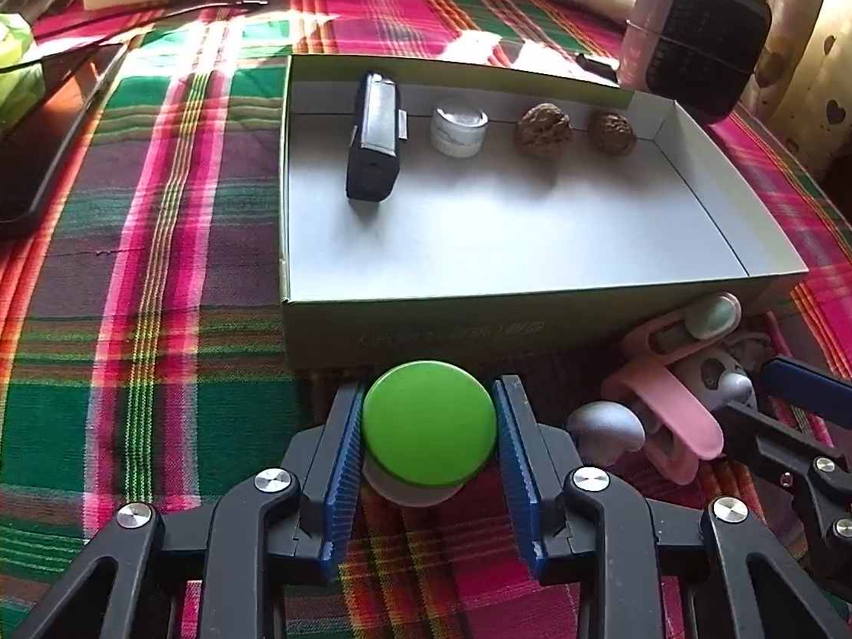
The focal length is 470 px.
[request] For someone looking through this camera's viewfinder, is the plaid cloth at [47, 400] on their right or left?
1: right
2: left
[reply] 2
[request] Which half of the photo would a careless crop have to discard to lose the part of the plaid cloth at [47, 400], left or right?
1: left
2: right
[reply] 1
